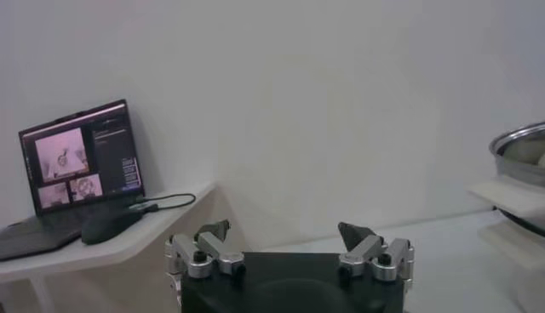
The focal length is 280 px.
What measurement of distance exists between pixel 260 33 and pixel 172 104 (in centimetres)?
27.2

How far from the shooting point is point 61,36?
70.8cm

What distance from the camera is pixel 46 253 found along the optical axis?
453mm

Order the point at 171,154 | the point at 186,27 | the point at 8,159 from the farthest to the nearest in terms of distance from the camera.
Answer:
the point at 8,159 > the point at 171,154 > the point at 186,27

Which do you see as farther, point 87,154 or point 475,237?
point 87,154

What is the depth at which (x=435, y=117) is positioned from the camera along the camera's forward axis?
0.597 meters

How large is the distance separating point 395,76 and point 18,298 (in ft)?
4.007

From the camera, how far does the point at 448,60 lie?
573 millimetres

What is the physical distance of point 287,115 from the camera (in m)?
0.649

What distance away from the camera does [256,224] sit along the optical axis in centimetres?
71.3

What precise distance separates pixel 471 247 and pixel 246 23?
640 millimetres

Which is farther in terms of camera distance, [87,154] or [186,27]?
[87,154]

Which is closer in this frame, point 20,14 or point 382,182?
point 382,182

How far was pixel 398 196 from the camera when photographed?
0.639 meters

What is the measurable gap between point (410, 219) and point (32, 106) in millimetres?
1023

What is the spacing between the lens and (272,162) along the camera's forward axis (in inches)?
26.59

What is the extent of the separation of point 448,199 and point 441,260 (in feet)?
0.584

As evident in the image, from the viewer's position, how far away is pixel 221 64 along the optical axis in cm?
65.2

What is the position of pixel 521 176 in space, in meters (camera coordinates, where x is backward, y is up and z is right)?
(-0.284, -0.019, 0.254)

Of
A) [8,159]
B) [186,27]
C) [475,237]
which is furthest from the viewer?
[8,159]

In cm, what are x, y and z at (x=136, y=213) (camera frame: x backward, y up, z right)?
(-51.4, -10.2, -25.3)

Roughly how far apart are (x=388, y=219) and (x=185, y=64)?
60.5 cm

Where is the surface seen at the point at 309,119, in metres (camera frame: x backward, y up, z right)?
(-0.643, 0.088, 0.082)
